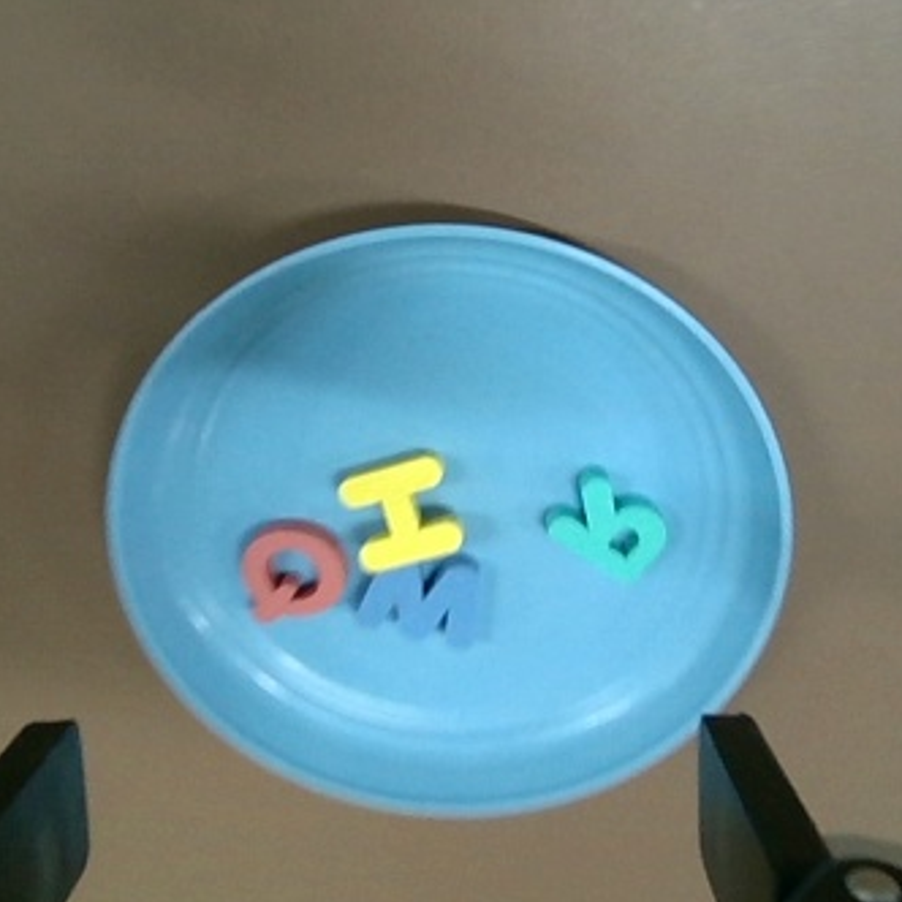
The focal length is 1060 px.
Please work out how wide the blue plate is. In millimetres, please. Tell me briefly.
Edge to edge, the blue plate spans 197 millimeters.

